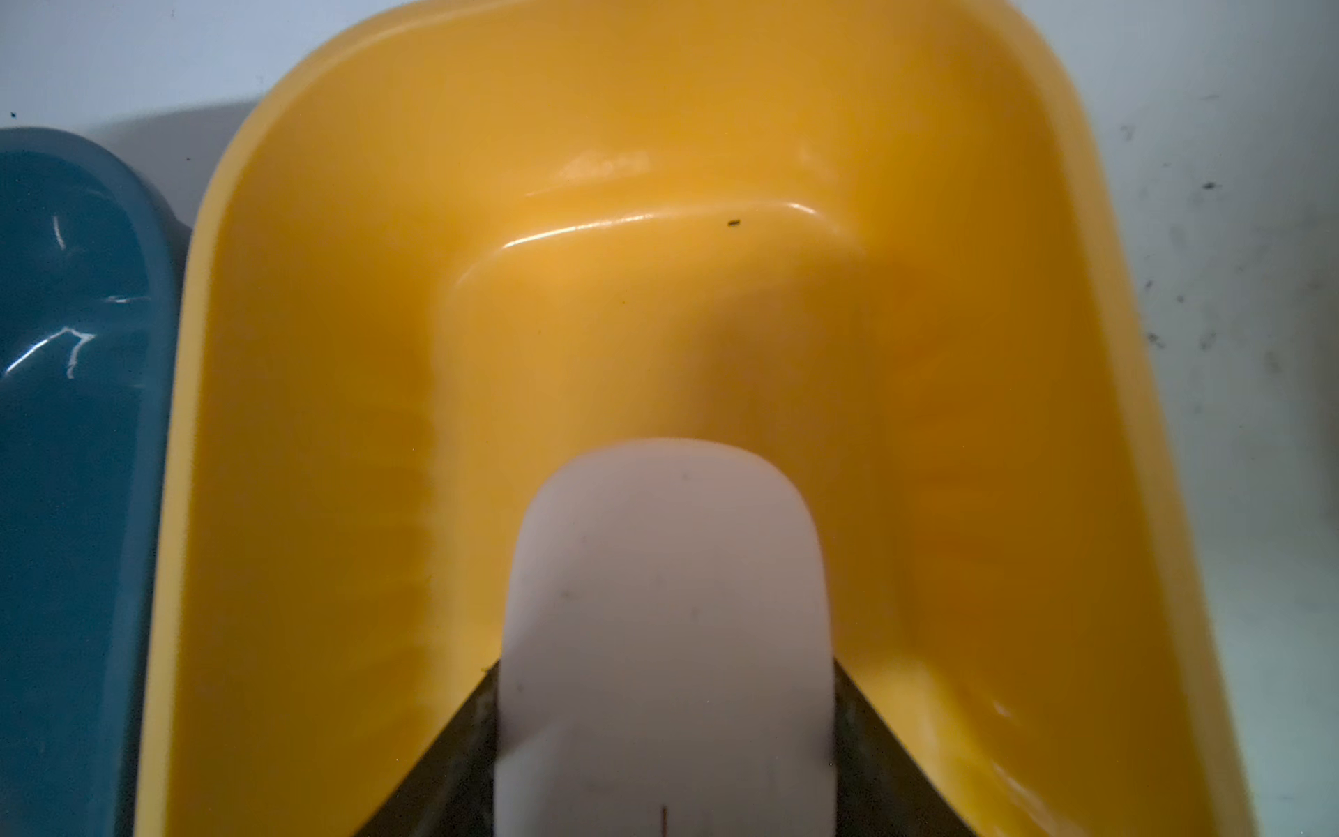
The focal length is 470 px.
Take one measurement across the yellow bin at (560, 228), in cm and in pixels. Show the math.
Real size ≈ 16.5 cm
Opposite edges: (172, 418), (1159, 418)
Size in pixels = 1159 − 172 = 987 px
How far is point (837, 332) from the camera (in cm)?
13.9
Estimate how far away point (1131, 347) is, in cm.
7.0
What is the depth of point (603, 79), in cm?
10.8
